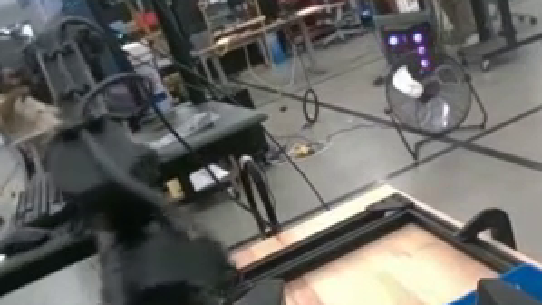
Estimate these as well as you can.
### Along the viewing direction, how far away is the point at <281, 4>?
It's 514.3 cm away.

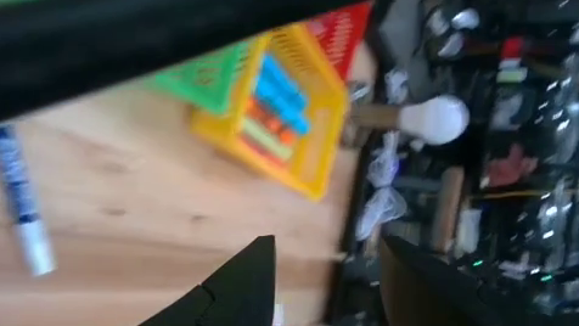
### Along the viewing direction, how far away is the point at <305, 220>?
It's 48.4 cm away.

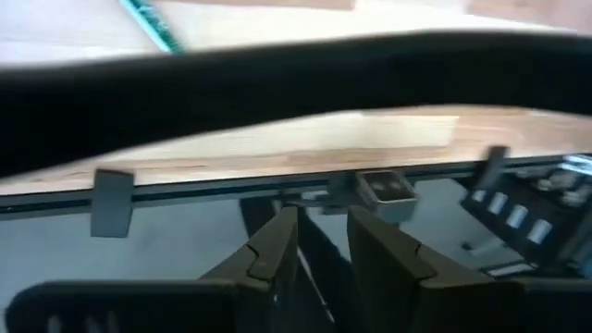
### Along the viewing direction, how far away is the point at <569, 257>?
It's 52.0 cm away.

